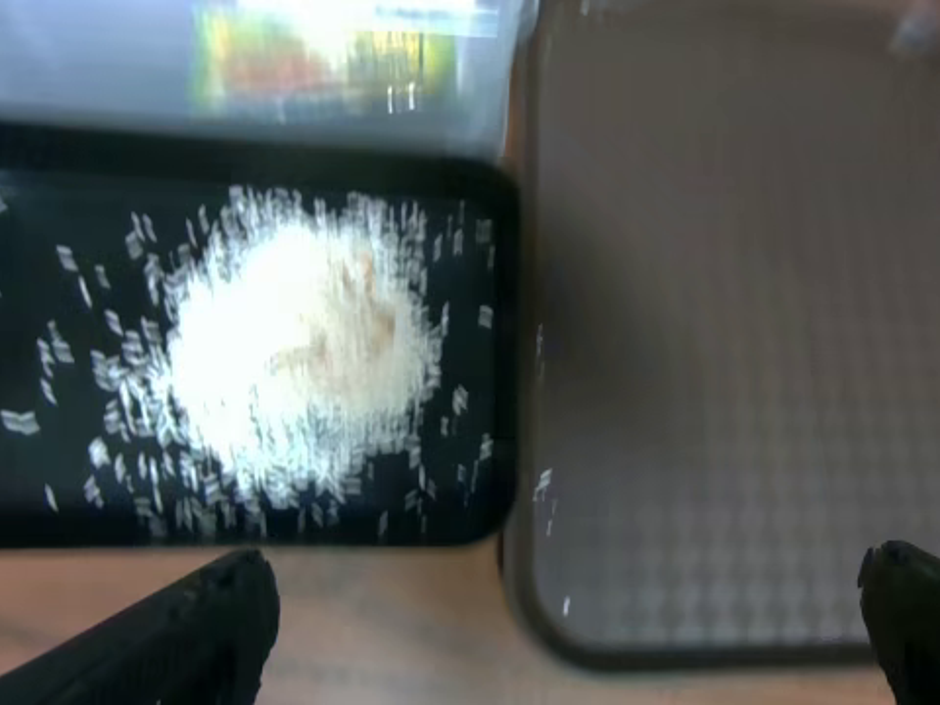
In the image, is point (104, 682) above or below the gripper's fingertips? In the image, point (104, 682) is below the gripper's fingertips.
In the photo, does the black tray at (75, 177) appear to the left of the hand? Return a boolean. True
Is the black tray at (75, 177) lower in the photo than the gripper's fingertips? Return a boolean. False.
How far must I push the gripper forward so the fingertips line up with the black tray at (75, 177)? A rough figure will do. 0.25 metres along the approach axis.
